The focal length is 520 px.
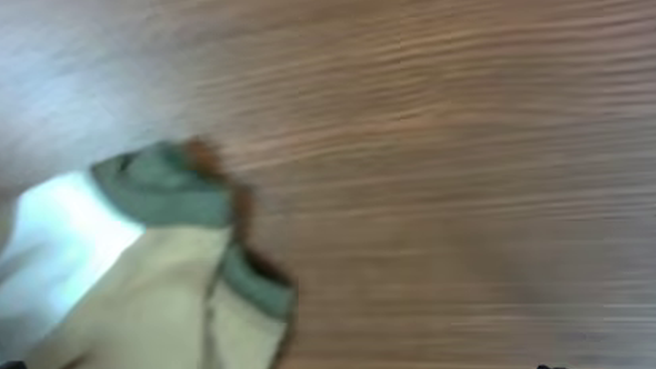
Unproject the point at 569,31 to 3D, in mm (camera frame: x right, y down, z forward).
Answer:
(82, -52, 182)

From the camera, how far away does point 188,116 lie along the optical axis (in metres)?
0.21

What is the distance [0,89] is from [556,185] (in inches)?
9.18

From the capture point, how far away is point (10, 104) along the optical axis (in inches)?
8.68

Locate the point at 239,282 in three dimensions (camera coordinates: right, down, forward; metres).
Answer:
(-0.038, 0.041, 0.215)

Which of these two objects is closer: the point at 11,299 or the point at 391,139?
the point at 391,139

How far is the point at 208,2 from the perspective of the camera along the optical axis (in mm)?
200

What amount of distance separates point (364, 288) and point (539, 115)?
91 mm

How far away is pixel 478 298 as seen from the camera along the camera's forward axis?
0.659ft

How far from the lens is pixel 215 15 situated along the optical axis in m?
0.20

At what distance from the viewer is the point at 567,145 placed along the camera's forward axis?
18.8 centimetres

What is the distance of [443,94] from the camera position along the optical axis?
192mm

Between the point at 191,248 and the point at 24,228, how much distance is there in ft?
0.25

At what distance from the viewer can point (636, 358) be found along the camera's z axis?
0.20 m

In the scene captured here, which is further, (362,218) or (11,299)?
(11,299)

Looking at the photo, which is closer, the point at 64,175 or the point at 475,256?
the point at 475,256

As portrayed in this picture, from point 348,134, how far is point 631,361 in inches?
5.31

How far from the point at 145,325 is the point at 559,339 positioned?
0.17m

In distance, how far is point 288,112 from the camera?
202 millimetres

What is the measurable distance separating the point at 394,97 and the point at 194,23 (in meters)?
0.08

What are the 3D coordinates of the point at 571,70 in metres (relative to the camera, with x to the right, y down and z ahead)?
(0.083, -0.039, 0.184)
